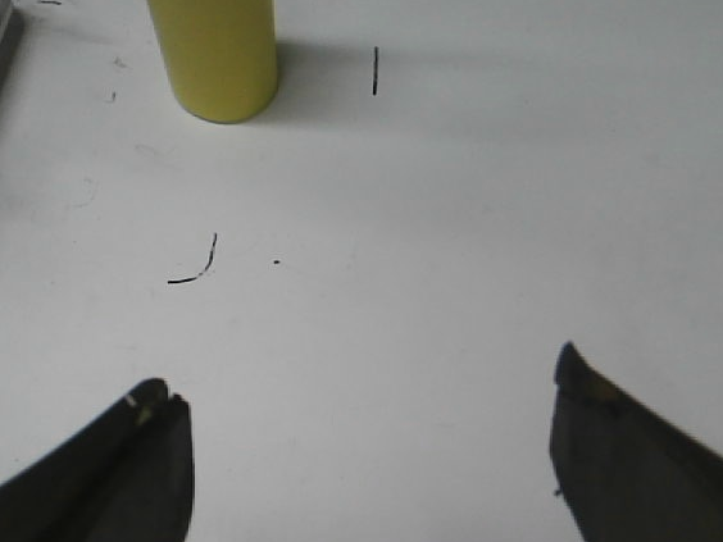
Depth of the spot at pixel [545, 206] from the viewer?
37 centimetres
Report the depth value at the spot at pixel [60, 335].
31 centimetres
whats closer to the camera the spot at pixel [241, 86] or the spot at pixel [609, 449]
The spot at pixel [609, 449]
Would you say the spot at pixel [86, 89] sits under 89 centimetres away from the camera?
Yes
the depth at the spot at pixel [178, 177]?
35 centimetres
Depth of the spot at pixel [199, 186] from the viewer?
35 centimetres
